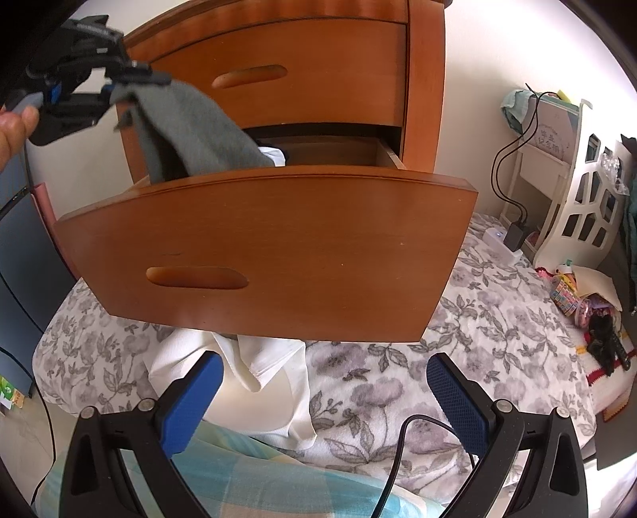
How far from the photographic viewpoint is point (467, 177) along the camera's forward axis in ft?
1.997

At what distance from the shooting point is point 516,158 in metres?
0.526

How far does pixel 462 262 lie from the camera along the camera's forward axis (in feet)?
1.597

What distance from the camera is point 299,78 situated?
0.748ft

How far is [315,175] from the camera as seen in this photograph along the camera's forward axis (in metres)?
0.122

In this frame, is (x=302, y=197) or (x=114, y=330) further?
(x=114, y=330)

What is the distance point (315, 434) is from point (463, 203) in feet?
0.858

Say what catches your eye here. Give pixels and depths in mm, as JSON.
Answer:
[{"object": "grey underwear", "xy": [187, 128], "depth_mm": 145}, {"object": "open drawer", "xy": [263, 247], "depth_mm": 156}]

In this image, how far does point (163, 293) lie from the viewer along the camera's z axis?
198mm

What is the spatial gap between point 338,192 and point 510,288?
0.505m

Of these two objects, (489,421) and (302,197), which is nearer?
(489,421)

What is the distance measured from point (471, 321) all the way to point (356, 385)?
0.777 feet

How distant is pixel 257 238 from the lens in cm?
15.1

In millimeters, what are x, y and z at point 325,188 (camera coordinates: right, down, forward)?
(2, -49, 126)

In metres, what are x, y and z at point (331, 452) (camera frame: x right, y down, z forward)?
(0.011, 0.203, 0.236)

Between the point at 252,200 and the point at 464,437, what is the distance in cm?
15.7

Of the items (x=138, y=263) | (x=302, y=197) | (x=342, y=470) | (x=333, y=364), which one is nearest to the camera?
(x=302, y=197)

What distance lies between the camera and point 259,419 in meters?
0.240
